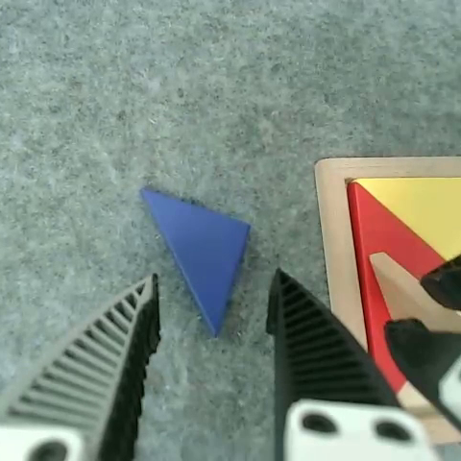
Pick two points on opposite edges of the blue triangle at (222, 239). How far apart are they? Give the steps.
Actual span: about 3.4 cm
Endpoints: (177, 263), (250, 225)
Span in pixels = sqrt((250 - 177)^2 + (263 - 225)^2) = 82 px
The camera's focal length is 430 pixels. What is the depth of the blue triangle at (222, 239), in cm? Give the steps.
Distance from the camera = focal length * actual span / span in pixels = 430 * 3.4 / 82 = 17.8 cm
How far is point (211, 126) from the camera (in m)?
0.199
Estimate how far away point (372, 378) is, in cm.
8.4
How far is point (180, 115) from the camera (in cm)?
19.8
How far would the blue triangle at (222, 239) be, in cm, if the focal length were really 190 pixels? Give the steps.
Distance from the camera = focal length * actual span / span in pixels = 190 * 3.4 / 82 = 7.9 cm
